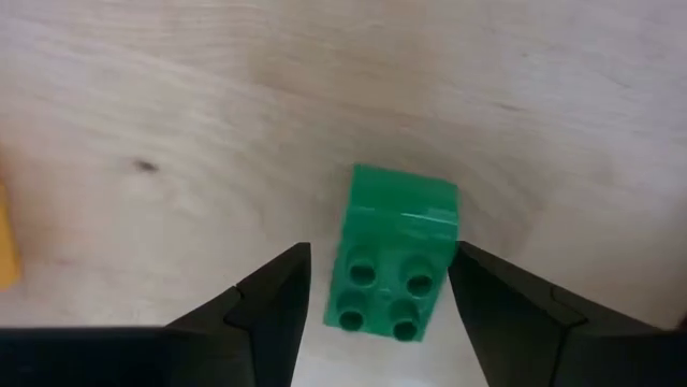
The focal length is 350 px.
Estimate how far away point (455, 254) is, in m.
0.10
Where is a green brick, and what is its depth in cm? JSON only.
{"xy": [399, 230], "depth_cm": 9.3}
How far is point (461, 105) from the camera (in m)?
0.10
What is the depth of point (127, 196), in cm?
11.8
